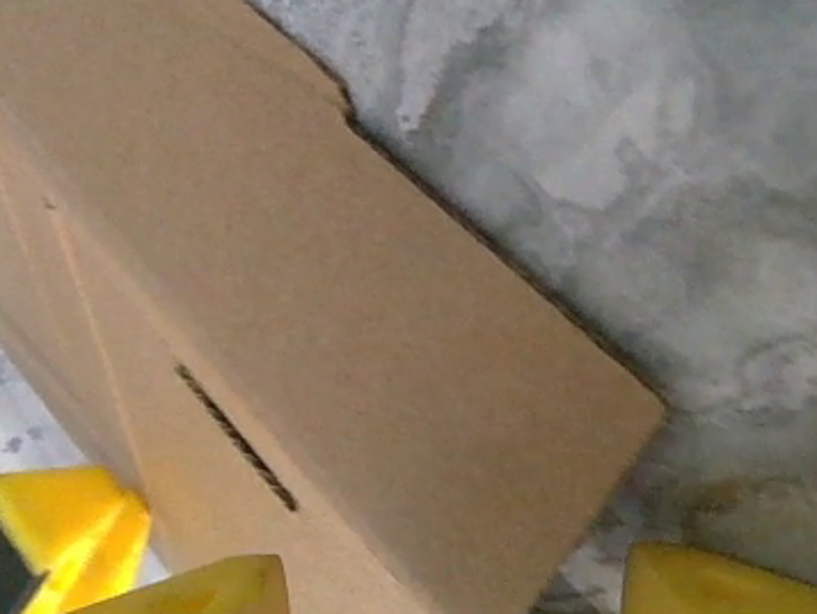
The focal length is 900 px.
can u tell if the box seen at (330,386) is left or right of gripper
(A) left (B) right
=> A
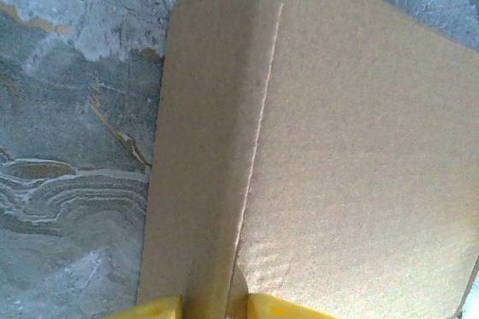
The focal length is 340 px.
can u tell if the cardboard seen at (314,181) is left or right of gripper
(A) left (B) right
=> B
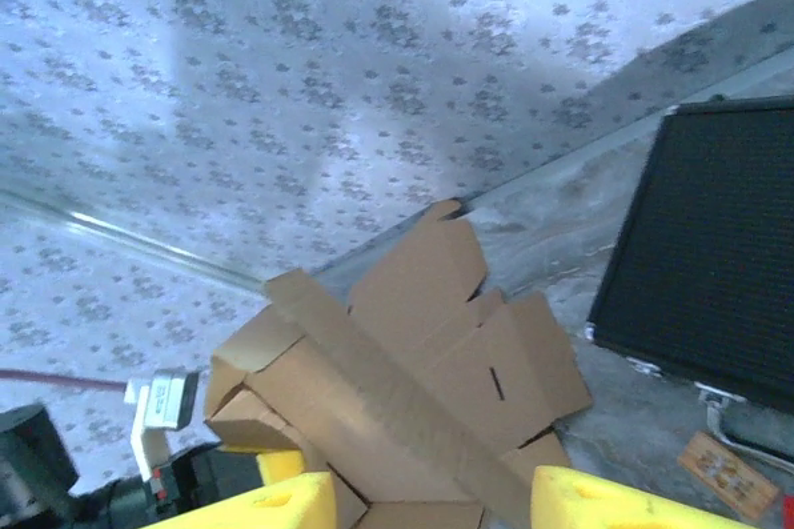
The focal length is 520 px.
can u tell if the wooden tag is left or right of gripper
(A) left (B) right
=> B
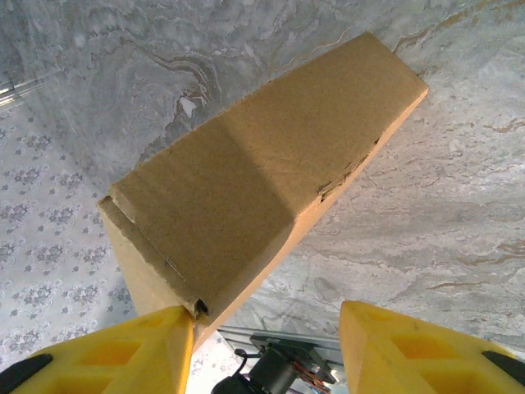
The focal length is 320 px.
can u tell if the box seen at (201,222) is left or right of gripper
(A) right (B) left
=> B
